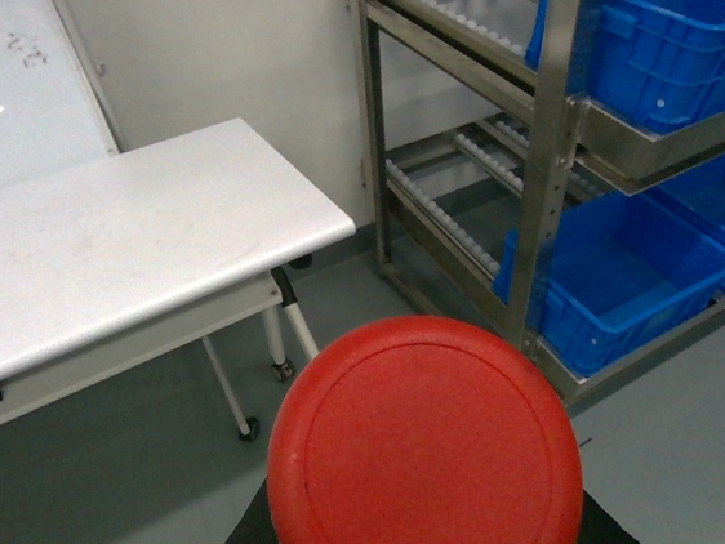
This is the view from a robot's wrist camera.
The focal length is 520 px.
With pixel (698, 72) as zero, what's the depth of pixel (529, 205), in inches?
Answer: 8.9 inches
Please report the distance between the lens and pixel (437, 458). Give it in inches.
Answer: 2.4 inches
is pixel (307, 348) nearer to camera compared to pixel (281, 543)
(yes/no)
Answer: no
For this image, determine the depth of pixel (289, 364). Give it in inches.
Answer: 55.1 inches
100 inches — is pixel (456, 139) closer than that to the camera? (yes/no)
Answer: yes
